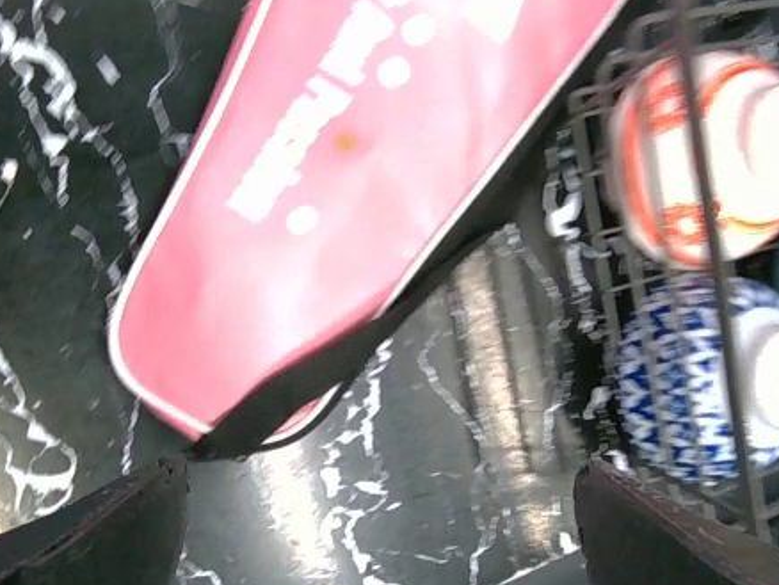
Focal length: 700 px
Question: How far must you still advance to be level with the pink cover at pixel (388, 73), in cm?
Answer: It's 21.4 cm.

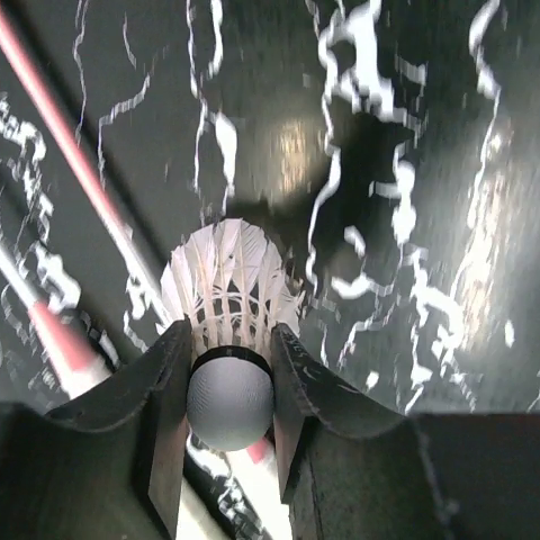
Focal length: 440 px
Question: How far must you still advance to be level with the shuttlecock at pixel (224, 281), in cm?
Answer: It's 1.2 cm.

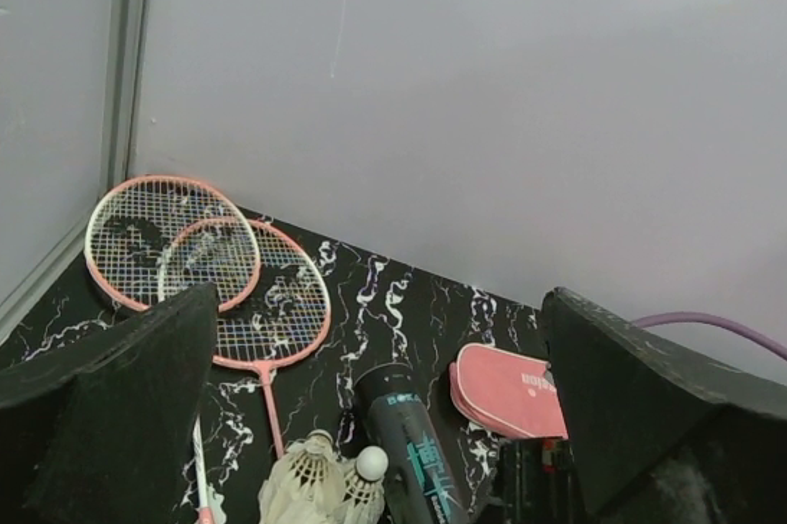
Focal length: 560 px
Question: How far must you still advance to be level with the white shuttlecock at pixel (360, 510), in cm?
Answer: It's 4.7 cm.

